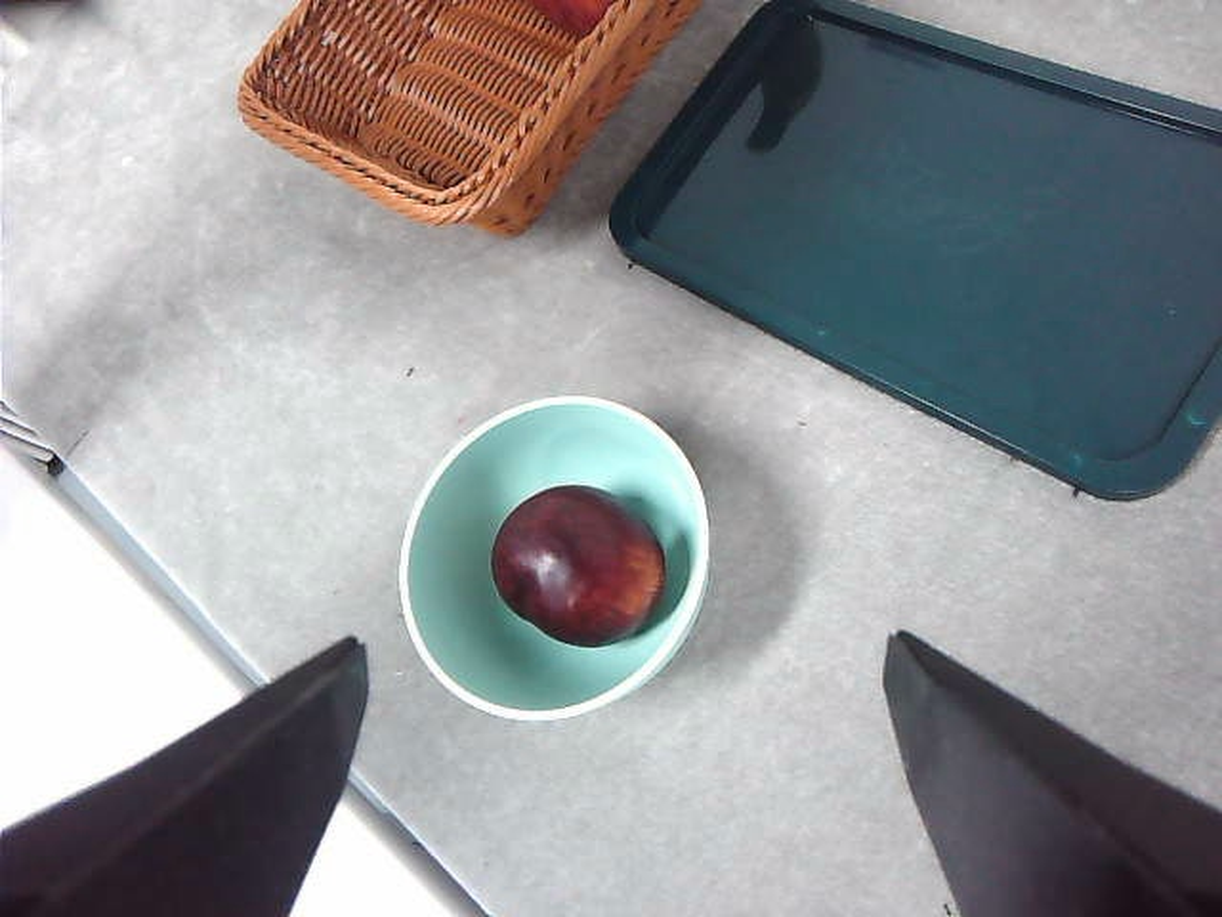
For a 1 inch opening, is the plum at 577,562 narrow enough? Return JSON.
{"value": false}

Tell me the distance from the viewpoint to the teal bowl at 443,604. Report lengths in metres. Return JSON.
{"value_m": 0.337}

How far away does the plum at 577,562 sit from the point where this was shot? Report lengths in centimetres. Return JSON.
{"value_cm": 30.4}

